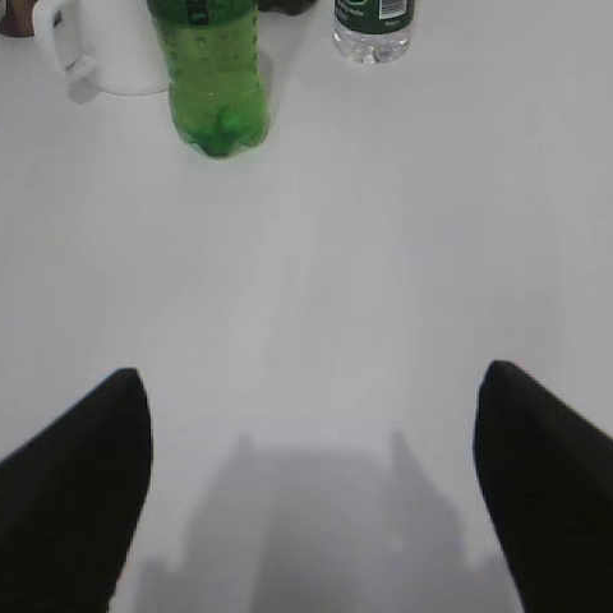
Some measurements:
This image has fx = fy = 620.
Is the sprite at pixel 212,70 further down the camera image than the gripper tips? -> no
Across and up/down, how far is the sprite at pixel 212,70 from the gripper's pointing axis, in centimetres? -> left 4.8 cm; up 3.9 cm
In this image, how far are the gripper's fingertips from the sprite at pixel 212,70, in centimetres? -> 24.5 cm
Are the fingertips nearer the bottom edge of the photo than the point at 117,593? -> no
